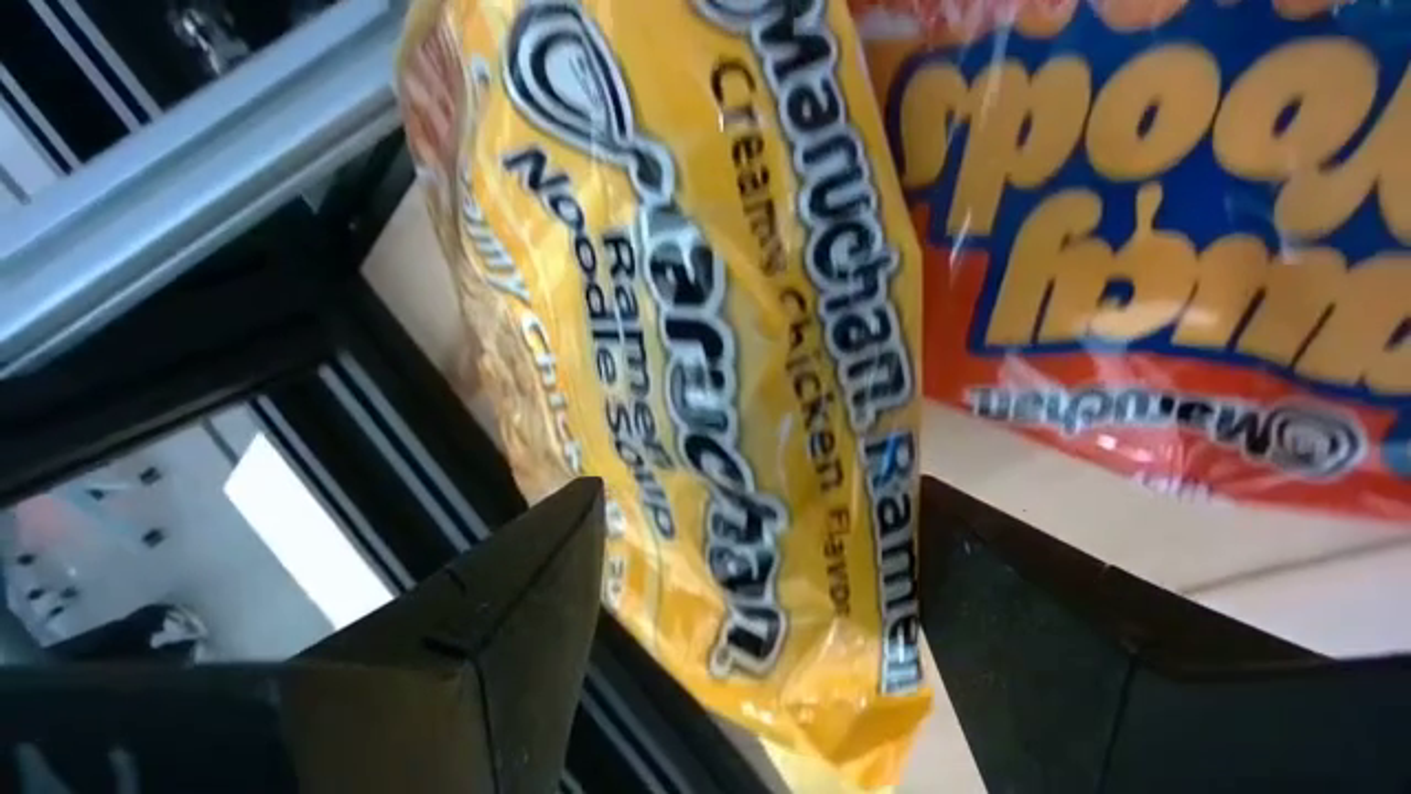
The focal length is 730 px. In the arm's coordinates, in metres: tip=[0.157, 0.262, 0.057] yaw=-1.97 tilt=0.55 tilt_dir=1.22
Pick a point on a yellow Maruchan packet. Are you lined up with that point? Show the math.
Yellow Maruchan packet: pixel (706, 351)
Where the gripper would land: (770, 517)
Gap right in the image ≈ -0.004 m
Gap up in the image ≈ 0.029 m
Image right, in the arm's axes = (cos(yaw), sin(yaw)) = (cos(-1.97), sin(-1.97)) = (-0.389, -0.921)
Image up, in the arm's axes = (-sin(yaw), cos(yaw)) = (0.921, -0.389)
Move = gap right × image right + gap up × image up = -0.004 × (-0.389, -0.921) + 0.029 × (0.921, -0.389) = (0.028, -0.008) m
Goal = tip + move = (0.157, 0.262) + (0.028, -0.008) = (0.185, 0.254) m
Length of the move = √(0.028² + (-0.008)²) = 0.029 m
Lined up (within 0.02 m)? 0.029 ≥ 0.02, so no
